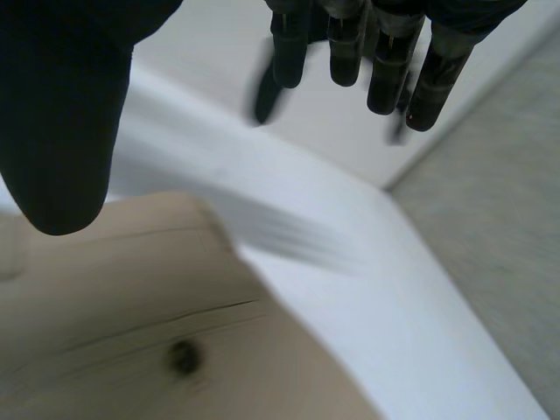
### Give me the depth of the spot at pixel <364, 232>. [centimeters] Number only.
68.7

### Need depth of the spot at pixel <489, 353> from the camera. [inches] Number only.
24.0

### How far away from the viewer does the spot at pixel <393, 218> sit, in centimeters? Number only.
84.5

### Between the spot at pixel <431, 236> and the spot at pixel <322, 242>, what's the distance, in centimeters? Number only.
39.6

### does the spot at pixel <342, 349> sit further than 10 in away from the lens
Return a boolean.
true

